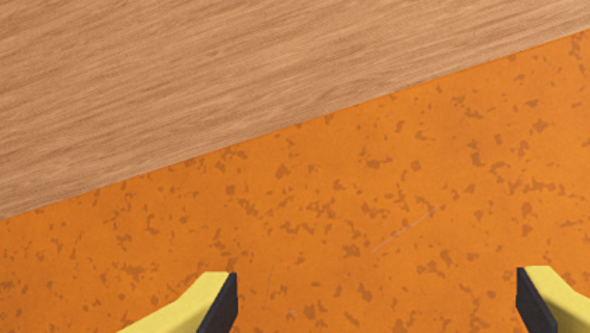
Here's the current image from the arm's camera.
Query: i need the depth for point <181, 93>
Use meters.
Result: about 1.407 meters
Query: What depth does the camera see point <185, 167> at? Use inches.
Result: about 14.9 inches
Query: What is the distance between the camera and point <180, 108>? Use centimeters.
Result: about 140.2 centimeters
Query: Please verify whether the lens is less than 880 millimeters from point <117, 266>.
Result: yes
